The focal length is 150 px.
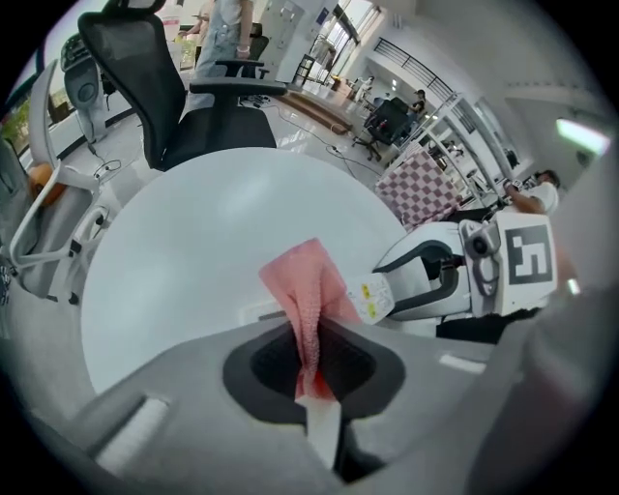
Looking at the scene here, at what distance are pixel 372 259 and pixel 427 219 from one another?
1.515m

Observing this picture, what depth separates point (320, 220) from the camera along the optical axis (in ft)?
0.634

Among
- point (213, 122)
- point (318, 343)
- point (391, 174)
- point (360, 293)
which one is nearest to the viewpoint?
point (318, 343)

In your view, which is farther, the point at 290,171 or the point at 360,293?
the point at 290,171

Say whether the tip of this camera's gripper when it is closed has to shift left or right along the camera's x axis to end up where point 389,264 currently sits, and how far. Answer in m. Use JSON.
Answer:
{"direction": "right", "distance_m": 0.085}

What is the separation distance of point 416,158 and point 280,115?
76.43 inches

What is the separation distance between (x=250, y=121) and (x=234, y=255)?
78.8 cm

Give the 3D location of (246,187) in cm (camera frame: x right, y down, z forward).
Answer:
(-7.7, -7.0, 16.4)

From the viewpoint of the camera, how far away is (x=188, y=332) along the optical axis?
8.6 centimetres

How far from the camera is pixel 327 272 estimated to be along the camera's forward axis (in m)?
0.105

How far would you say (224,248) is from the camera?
0.127 m

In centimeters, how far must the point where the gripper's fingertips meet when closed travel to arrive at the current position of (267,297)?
4.9

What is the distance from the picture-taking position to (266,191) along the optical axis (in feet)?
0.572

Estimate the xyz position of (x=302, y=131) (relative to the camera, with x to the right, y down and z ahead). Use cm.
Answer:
(-9.6, -156.9, 174.4)

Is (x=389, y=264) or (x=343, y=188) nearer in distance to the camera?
(x=389, y=264)

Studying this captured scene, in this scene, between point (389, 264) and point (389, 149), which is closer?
point (389, 264)

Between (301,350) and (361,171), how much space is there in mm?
2207

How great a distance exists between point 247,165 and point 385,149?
2981 mm

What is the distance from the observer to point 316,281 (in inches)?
3.84

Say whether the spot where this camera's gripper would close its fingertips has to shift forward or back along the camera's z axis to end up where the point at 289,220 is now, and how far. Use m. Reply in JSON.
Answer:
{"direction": "forward", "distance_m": 0.062}

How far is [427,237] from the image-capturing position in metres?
0.139

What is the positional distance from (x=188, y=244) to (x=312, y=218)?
0.144 meters

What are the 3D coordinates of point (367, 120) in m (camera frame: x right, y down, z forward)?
(0.987, -2.120, 1.955)

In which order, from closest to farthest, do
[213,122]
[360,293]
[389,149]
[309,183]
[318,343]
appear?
[318,343]
[360,293]
[309,183]
[213,122]
[389,149]

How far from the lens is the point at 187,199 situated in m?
0.126

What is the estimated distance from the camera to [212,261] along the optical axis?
0.117 meters

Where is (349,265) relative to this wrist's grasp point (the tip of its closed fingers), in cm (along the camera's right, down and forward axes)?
(4.4, -2.6, 7.3)
